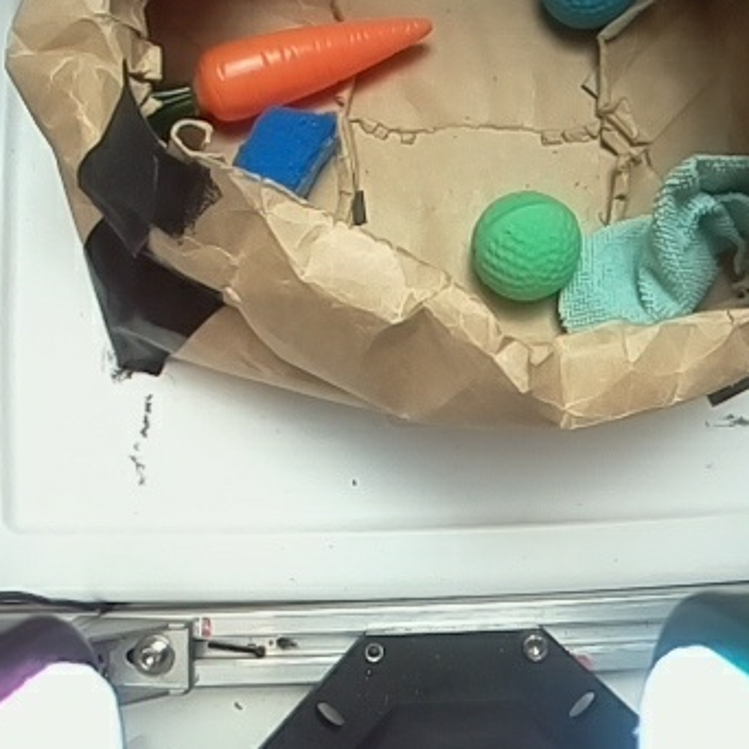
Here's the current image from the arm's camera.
Question: The green ball: how wide, in centimeters? Tell me briefly.
Answer: Around 4.1 centimetres, I'd say.

Question: The green ball — depth, in centimeters? Tell me briefly.
Answer: 26.7 centimetres, roughly.

